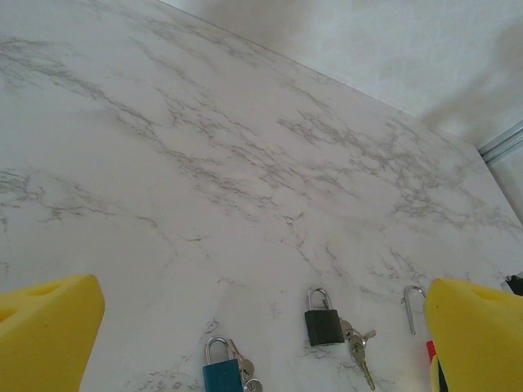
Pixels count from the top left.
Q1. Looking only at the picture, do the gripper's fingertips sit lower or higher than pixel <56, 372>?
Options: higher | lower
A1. higher

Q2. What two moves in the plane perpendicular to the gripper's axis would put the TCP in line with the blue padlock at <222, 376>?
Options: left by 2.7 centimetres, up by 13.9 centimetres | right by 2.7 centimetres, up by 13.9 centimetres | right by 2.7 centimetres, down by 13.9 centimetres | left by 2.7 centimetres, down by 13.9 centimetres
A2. left by 2.7 centimetres, down by 13.9 centimetres

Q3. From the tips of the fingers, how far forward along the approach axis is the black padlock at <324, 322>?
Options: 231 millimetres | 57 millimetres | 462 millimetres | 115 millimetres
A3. 115 millimetres

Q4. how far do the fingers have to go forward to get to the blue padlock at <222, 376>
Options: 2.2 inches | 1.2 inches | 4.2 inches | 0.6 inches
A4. 2.2 inches

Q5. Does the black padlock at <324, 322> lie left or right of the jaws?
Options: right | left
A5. right

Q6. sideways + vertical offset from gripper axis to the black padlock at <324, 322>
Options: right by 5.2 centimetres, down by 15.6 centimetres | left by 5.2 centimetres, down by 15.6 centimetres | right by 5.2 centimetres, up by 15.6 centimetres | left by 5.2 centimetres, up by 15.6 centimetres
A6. right by 5.2 centimetres, down by 15.6 centimetres

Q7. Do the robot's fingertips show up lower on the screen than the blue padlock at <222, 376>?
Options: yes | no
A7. no

